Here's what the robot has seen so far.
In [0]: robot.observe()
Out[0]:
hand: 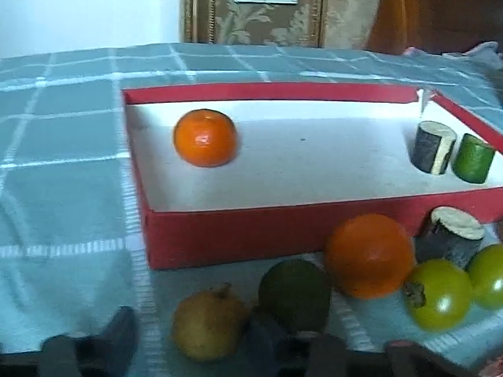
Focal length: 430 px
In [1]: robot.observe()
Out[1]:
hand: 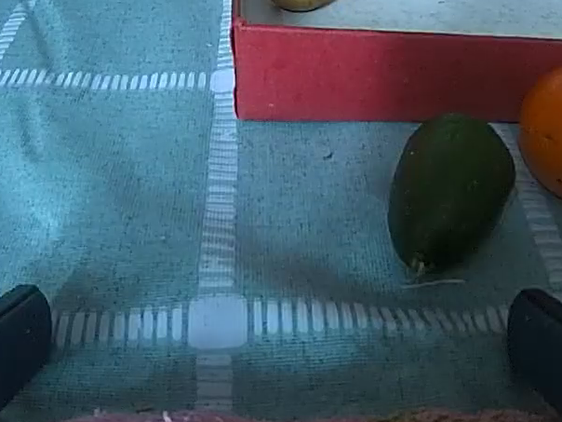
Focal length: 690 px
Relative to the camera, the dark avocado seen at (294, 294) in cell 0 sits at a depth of 16.4 centimetres.
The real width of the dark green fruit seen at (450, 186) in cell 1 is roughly 2.9 centimetres.
